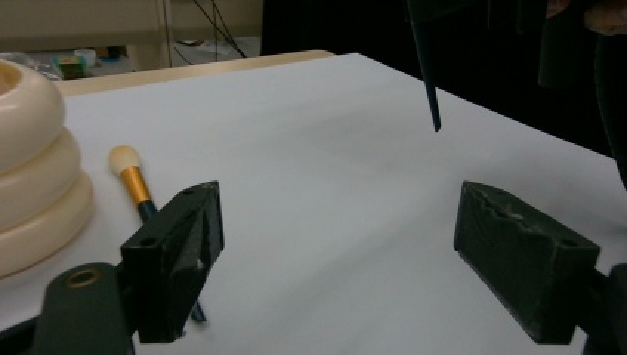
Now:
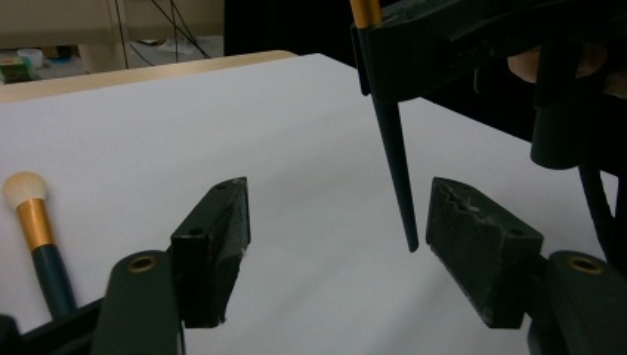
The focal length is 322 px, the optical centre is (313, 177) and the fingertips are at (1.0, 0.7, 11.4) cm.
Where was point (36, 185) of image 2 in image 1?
[132, 156]
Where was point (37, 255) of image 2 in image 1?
[141, 207]
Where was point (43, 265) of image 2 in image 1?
[147, 214]
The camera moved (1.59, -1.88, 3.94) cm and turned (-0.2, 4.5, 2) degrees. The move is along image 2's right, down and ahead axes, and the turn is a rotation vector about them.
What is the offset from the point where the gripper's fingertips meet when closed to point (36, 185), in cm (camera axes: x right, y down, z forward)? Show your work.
Match in image 1: (132, 156)
Lens distortion: small
Without the rotation = (132, 156) rotated by (0.2, -4.5, -2) degrees = (96, 161)
Shift in x = 96 − 36 = 60 px
Pixels from centre = 96 − 313 = -217 px
Depth = (focal length × move right − pixels from centre × move ahead) ÷ shift = (322 × 1.59 − (-217) × 3.94) ÷ 60 = (511.98 − (-854.98)) ÷ 60 = 1366.96 ÷ 60 = 22.8 cm
Right of the camera ≈ -19.9 cm
Down from the camera ≈ 0.6 cm
Offset = (right, down, depth) − fingertips = (-19.9, 0.6, 22.8) − (1.0, 0.7, 11.4) = (-20.9, -0.1, 11.4) cm
If I closed now, would that point be between the fingertips? no
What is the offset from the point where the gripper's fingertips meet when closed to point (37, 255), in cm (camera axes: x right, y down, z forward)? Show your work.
Match in image 1: (141, 207)
Lens distortion: small
Without the rotation = (141, 207) rotated by (0.2, -4.5, -2) degrees = (108, 214)
Shift in x = 108 − 37 = 71 px
Pixels from centre = 108 − 313 = -205 px
Depth = (focal length × move right − pixels from centre × move ahead) ÷ shift = (322 × 1.59 − (-205) × 3.94) ÷ 71 = (511.98 − (-807.7)) ÷ 71 = 1319.68 ÷ 71 = 18.6 cm
Right of the camera ≈ -16.1 cm
Down from the camera ≈ 4.5 cm
Offset = (right, down, depth) − fingertips = (-16.1, 4.5, 18.6) − (1.0, 0.7, 11.4) = (-17.1, 3.8, 7.2) cm
If I closed now, would that point be between the fingertips? no
